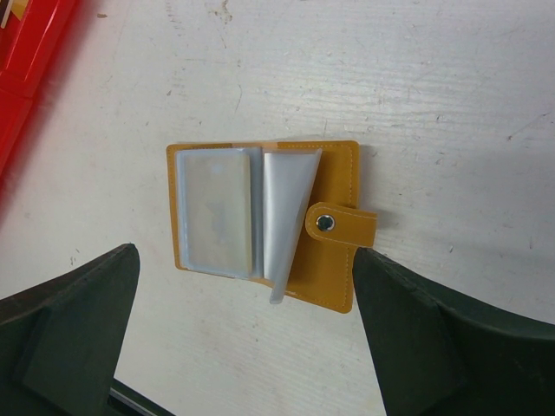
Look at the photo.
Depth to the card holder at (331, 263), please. 24.2 cm
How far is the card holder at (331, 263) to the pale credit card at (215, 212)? 9.3 cm
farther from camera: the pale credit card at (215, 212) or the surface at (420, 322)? the pale credit card at (215, 212)
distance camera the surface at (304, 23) 24.5 cm
